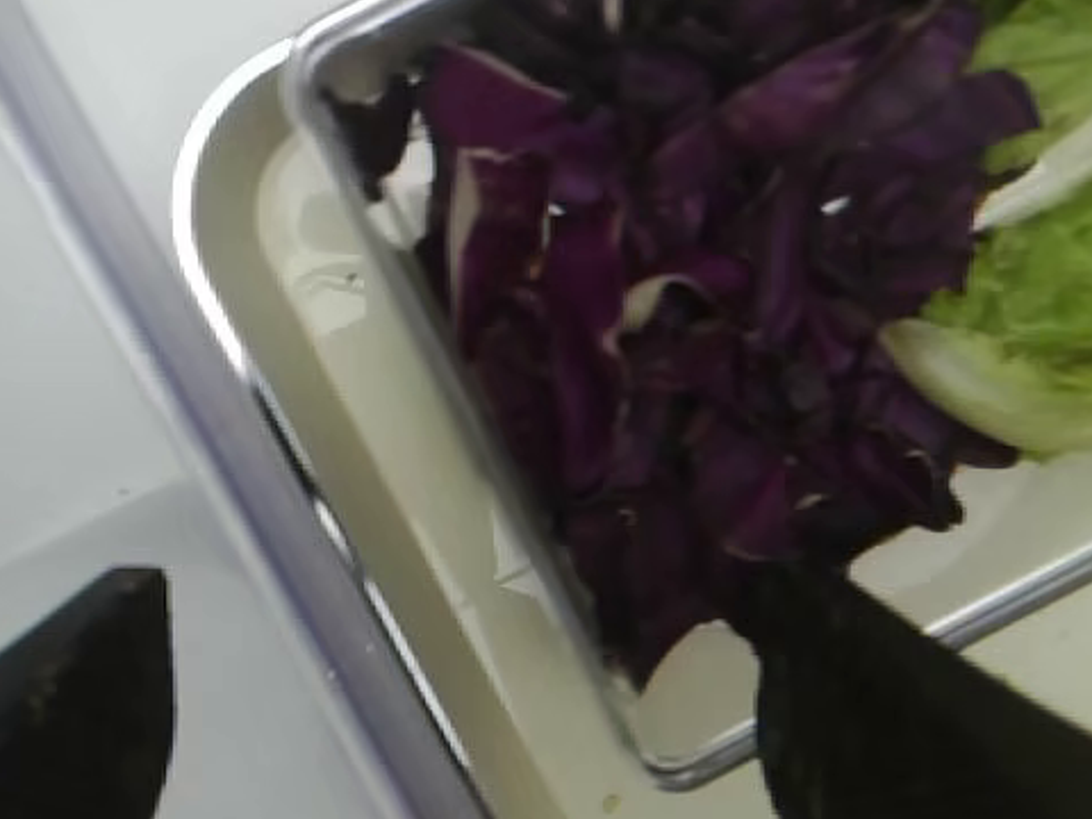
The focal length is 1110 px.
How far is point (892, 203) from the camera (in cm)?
20.7
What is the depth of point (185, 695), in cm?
23.0
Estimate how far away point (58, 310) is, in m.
0.218
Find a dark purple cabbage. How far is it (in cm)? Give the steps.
Position in the image: (713, 139)
Endpoints: (478, 383), (1031, 105)
Size in pixels = √((1031 - 478)² + (383 - 105)²) = 619 px
Actual size ≈ 11.0 cm
Distance = focal length × actual size / size in pixels = 1110 × 11.0 / 619 = 19.7 cm
